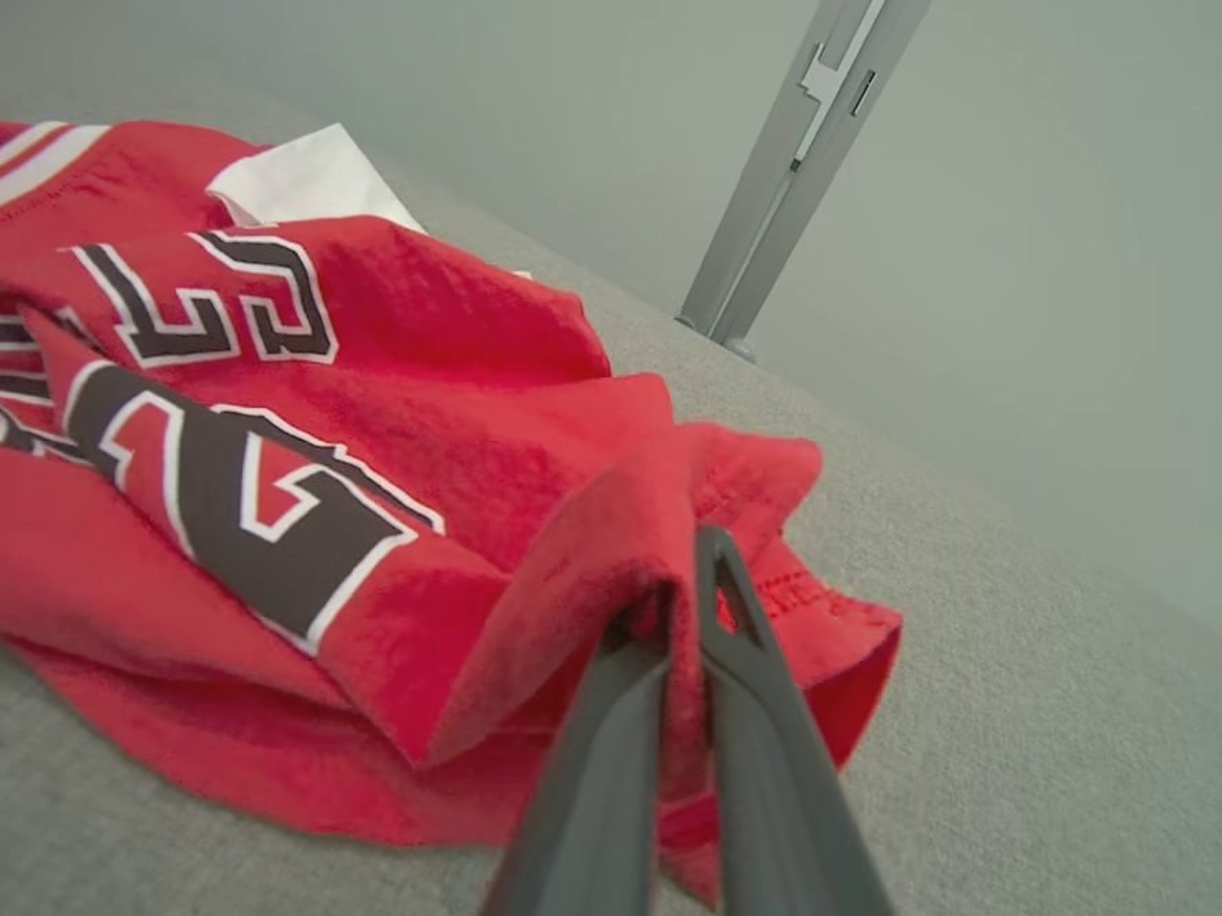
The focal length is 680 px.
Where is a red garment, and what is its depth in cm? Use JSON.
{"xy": [266, 459], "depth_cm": 14.6}
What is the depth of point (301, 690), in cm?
13.6
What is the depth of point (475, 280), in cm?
20.9
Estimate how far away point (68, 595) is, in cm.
12.7
